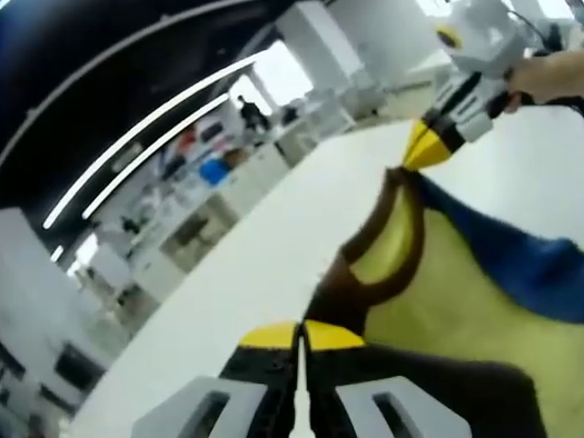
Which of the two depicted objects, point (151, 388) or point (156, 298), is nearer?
point (151, 388)

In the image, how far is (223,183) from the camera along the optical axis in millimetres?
2181

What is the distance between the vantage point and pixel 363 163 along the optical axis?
0.723 m

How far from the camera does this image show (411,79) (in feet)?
12.762

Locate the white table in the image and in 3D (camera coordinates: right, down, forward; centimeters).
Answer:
(267, 264), at (-6.2, 11.3, 58.9)

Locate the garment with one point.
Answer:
(458, 297)

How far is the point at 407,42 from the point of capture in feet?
10.775

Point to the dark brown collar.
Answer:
(363, 280)

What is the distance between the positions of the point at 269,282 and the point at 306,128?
2217mm

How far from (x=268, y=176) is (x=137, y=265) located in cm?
159.1

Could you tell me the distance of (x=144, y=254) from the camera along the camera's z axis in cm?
194.8

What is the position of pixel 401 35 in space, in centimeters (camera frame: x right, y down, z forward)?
(211.3, -367.1, 323.7)

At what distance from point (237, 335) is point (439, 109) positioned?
503mm

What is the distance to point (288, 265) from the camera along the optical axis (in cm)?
53.5

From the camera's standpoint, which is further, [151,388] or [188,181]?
[188,181]

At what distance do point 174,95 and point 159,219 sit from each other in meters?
3.601

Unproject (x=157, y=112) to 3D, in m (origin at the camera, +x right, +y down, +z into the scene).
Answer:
(-2.816, -2.217, 3.989)

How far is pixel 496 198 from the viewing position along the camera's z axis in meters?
0.304

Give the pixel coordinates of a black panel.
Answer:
(458,390)

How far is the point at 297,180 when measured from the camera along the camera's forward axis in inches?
37.11

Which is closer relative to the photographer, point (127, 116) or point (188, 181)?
point (188, 181)
